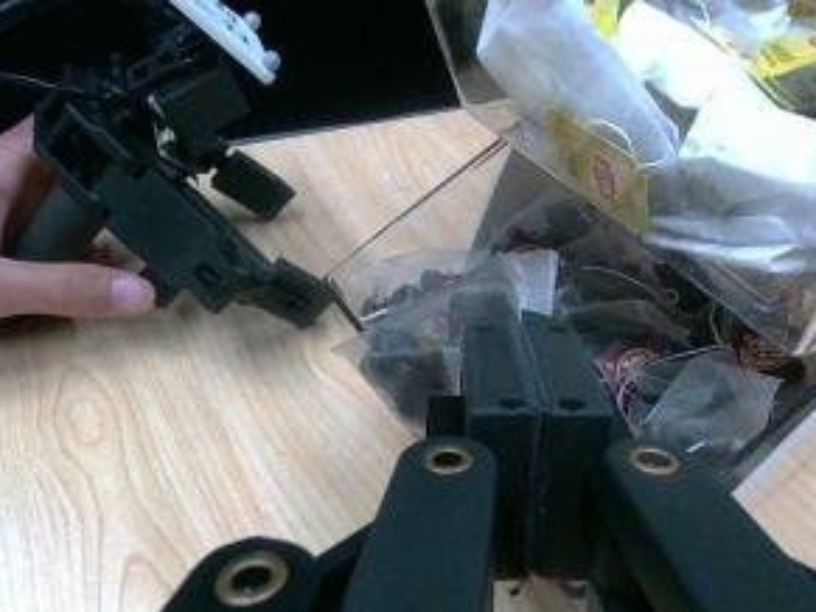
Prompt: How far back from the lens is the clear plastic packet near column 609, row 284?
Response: 0.20 metres

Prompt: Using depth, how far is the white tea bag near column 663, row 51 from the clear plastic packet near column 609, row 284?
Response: 0.08 metres

